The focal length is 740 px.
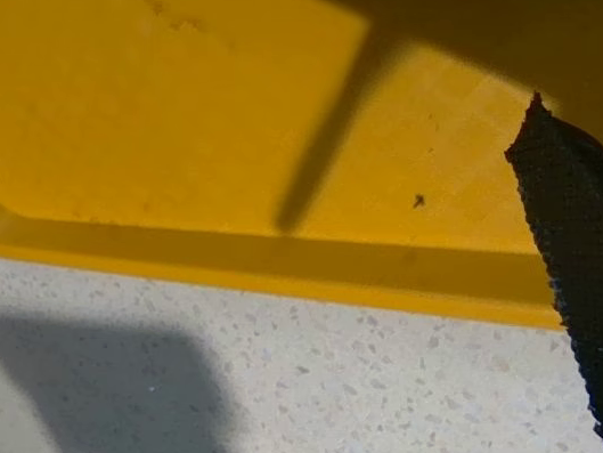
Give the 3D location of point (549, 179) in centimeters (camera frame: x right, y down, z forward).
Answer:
(3.7, -0.8, 12.2)

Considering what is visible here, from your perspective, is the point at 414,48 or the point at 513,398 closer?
the point at 414,48

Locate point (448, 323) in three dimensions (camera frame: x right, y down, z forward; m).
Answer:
(0.037, 0.025, 0.207)

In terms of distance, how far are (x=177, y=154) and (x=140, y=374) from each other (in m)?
0.112

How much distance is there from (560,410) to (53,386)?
0.214m

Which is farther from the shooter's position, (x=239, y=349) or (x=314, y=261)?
(x=239, y=349)

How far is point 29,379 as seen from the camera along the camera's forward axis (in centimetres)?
33.3

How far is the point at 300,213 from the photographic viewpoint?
205 mm

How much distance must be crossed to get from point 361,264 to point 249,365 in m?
0.076

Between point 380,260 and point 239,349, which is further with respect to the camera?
point 239,349

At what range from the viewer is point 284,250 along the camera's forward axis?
20.9cm

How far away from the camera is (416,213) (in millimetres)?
190

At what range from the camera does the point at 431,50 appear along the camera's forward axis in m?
0.165

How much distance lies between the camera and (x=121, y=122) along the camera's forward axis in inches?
8.50

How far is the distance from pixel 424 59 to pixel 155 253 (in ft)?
0.342

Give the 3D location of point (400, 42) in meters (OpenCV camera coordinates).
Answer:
(0.021, -0.041, 0.167)

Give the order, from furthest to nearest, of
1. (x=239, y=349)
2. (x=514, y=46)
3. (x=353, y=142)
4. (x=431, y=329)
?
(x=239, y=349) > (x=431, y=329) > (x=353, y=142) > (x=514, y=46)

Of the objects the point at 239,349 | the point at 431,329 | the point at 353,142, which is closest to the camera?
the point at 353,142

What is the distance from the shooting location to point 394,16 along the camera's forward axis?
0.164m

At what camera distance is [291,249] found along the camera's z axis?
208 mm

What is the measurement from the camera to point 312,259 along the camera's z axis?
20.3 cm

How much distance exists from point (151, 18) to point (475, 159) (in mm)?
90

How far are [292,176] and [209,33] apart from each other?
0.144 ft
